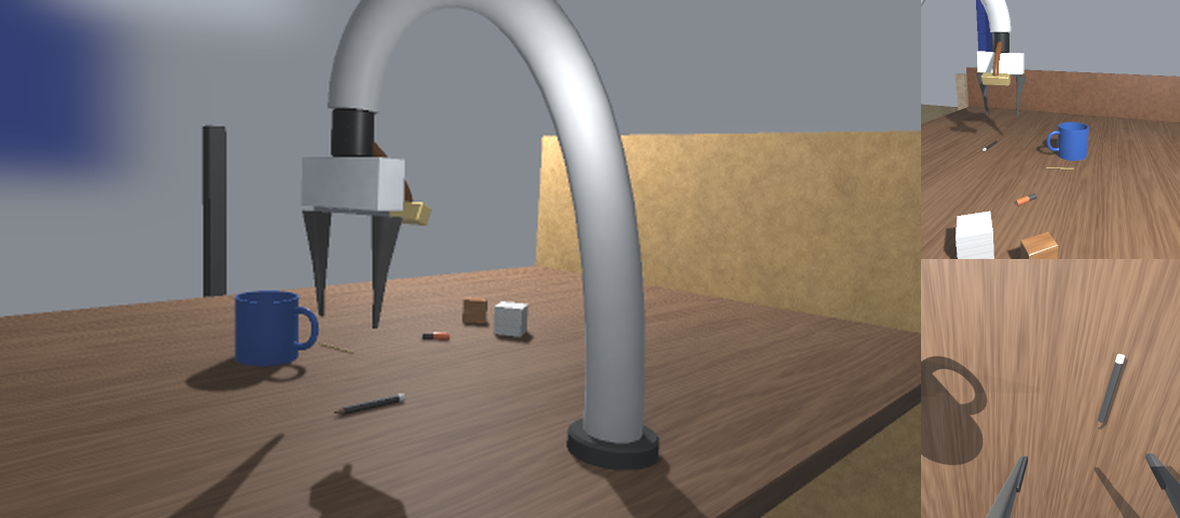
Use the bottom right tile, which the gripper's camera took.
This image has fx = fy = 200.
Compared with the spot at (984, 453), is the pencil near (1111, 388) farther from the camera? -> no
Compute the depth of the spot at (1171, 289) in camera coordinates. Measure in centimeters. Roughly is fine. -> 17
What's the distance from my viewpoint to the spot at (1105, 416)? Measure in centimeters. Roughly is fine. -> 22
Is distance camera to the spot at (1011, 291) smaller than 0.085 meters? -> no
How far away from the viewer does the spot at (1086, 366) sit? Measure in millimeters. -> 209
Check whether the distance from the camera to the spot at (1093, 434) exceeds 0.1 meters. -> yes
